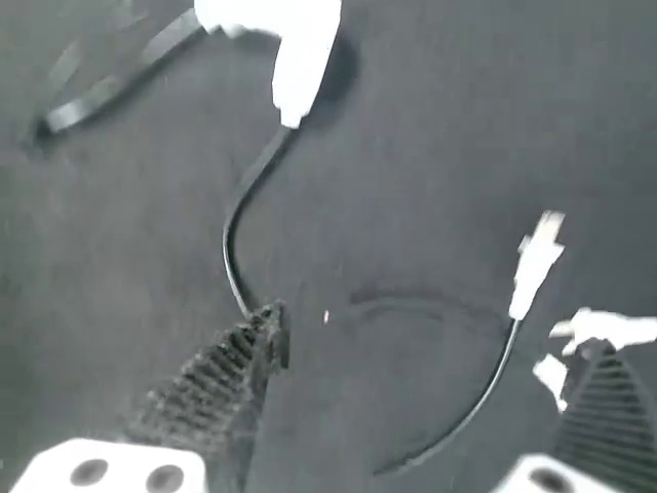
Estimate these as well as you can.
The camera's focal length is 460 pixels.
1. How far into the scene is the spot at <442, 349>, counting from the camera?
10.1 in
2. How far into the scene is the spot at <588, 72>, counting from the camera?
9.3 in
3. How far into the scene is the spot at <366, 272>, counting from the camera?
9.8 in
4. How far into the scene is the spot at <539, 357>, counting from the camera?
10.1 in
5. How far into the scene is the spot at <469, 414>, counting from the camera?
10.3 in
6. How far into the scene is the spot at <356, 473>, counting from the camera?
10.5 in
